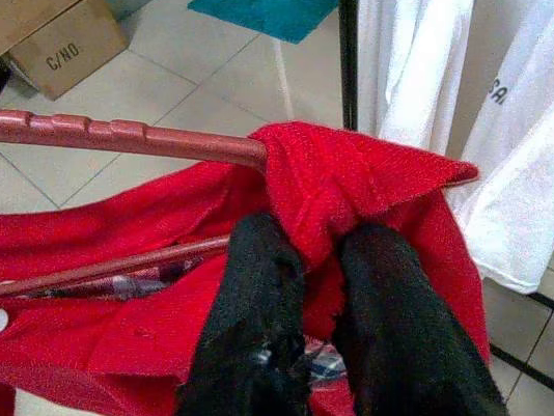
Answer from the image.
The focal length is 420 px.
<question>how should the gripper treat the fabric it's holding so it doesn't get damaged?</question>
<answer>Grip gently, don't yank it</answer>
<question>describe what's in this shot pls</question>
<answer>A black two-fingered gripper is at a piece of red fabric draped by a reddish-brown bar, with white cloth hanging on the right and a cardboard box on the tiled floor.</answer>
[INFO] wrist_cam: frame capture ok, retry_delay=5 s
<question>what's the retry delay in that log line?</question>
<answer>5 s</answer>
<question>Quick one: depth of pixel column 541, row 211? Report lengths in cm.</question>
<answer>I'd say 30.9 cm.</answer>
<question>Compute the norm of the vector from the red cloth at column 370, row 176 to pixel column 208, row 274. Report lengths in cm.</question>
<answer>That's roughly 8.6 cm.</answer>
<question>By how much does the camera's distance to pixel column 407, row 118 exceed its distance to pixel column 225, row 278? Report lengths in cm.</question>
<answer>It's 26.5 cm deeper.</answer>
